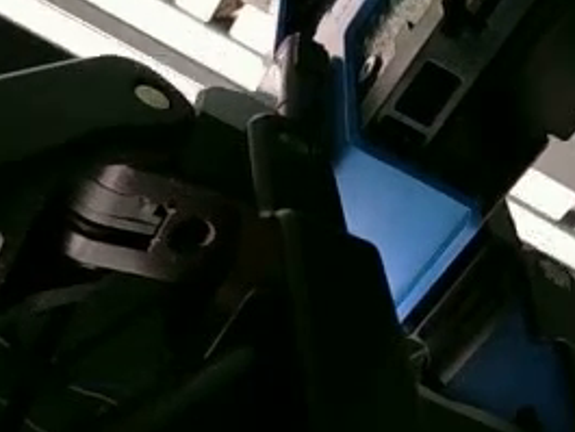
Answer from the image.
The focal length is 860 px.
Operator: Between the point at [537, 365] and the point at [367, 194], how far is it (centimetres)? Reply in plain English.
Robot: Estimated: 3.5 centimetres.
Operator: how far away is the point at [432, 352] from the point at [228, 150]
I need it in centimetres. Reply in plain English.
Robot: 4.3 centimetres
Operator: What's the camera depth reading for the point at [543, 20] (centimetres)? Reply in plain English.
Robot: The depth is 11.3 centimetres.
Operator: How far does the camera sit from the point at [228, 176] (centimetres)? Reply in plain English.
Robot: It's about 11.2 centimetres away.
